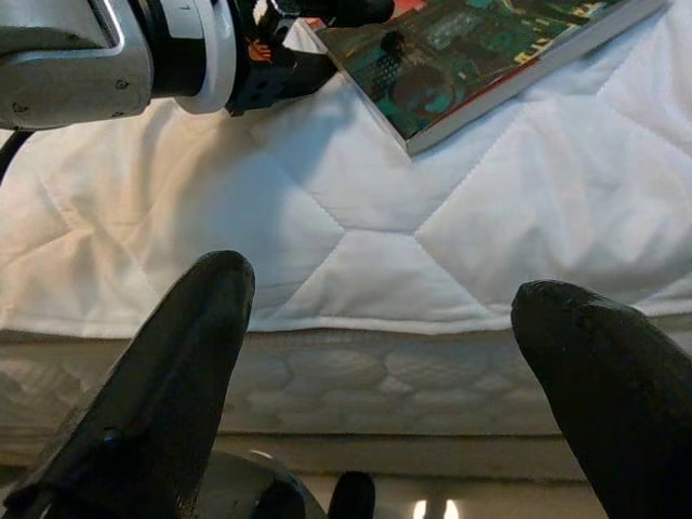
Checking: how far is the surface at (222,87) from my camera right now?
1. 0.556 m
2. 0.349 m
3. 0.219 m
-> 3
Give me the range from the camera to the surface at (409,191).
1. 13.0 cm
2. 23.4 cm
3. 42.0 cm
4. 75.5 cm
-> 2
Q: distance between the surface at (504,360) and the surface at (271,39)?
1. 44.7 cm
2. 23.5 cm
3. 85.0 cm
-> 2
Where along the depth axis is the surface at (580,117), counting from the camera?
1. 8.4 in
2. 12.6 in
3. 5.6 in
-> 1
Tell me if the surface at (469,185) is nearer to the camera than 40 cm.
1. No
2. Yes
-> 2
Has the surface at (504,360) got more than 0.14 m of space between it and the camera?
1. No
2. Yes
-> 2
